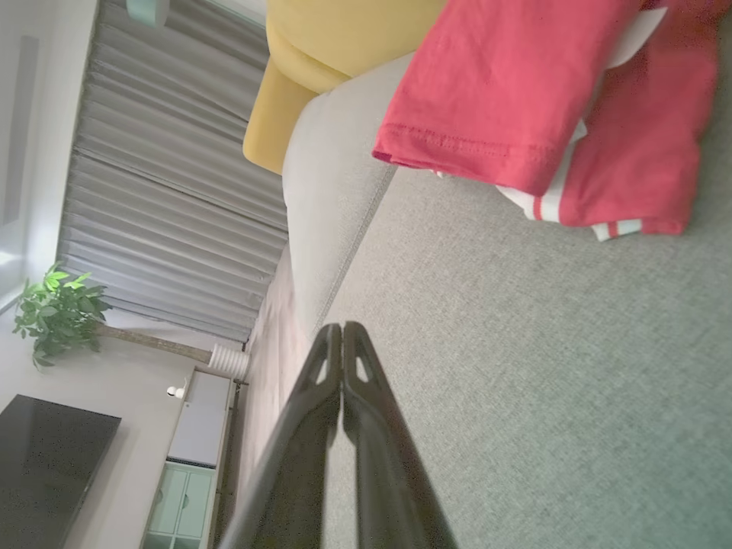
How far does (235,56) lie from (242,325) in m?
2.665

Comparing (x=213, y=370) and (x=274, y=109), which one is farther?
(x=213, y=370)

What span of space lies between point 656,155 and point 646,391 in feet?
0.262

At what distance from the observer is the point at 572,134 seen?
150mm

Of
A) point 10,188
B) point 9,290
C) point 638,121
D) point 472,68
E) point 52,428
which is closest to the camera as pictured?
point 638,121

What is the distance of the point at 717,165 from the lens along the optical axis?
13.2cm

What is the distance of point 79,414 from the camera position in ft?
7.856

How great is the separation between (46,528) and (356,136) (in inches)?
98.96

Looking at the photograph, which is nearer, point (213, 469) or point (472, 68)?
point (472, 68)

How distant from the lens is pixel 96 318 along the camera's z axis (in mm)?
3113

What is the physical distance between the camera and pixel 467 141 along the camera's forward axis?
0.625 feet

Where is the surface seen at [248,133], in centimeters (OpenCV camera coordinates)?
(-84.3, -100.9, 271.9)

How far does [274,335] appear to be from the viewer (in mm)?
2808

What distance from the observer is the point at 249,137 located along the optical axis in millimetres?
2712

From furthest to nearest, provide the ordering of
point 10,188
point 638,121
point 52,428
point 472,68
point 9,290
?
point 9,290, point 10,188, point 52,428, point 472,68, point 638,121

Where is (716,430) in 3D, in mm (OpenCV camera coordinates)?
(102, 45, 109)

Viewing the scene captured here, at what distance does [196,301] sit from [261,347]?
4.443 feet

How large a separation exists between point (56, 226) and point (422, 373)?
4.381 meters

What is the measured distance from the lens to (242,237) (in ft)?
12.636

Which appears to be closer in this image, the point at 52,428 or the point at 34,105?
the point at 52,428

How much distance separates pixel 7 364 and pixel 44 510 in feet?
4.595

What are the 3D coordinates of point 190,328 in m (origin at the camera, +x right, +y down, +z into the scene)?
(-2.021, 0.615, 4.141)

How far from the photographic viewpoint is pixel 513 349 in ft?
0.577
